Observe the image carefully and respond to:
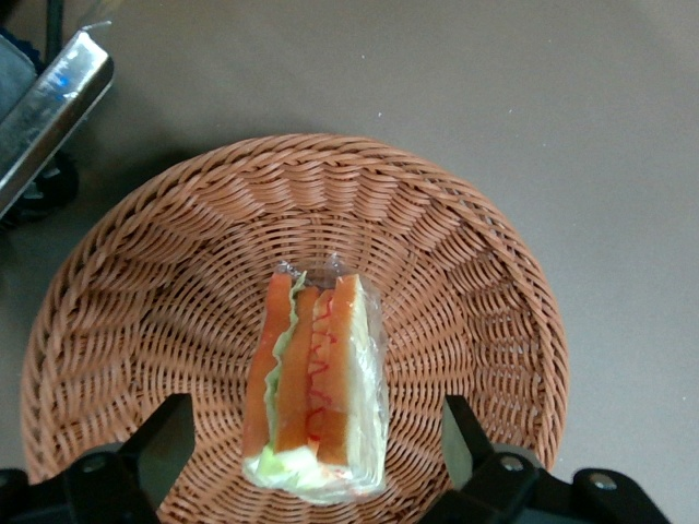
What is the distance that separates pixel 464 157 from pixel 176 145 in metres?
0.18

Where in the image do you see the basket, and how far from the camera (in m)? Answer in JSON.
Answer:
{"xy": [469, 283], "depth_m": 0.263}

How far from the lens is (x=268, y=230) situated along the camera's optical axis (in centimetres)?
25.4

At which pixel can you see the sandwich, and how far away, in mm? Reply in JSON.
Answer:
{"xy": [319, 381], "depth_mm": 173}

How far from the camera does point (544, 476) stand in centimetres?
10.5

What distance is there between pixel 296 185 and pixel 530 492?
0.18m

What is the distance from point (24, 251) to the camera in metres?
0.25

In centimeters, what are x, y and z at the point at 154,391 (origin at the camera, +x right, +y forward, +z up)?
(-11.9, 25.4, -7.5)

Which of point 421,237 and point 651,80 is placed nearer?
point 421,237

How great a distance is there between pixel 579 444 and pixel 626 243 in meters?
0.15

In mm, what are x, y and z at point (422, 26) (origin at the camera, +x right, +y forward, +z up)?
(44, 264, 151)

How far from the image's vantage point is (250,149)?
20.8 cm

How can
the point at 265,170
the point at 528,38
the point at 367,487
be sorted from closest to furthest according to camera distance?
the point at 367,487
the point at 265,170
the point at 528,38

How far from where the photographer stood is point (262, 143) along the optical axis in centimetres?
20.8

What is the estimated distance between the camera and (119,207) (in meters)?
0.20

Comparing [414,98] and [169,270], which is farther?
[414,98]

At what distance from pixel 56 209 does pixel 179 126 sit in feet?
0.27

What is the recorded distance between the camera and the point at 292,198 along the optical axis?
24.4 cm

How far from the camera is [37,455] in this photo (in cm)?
21.2
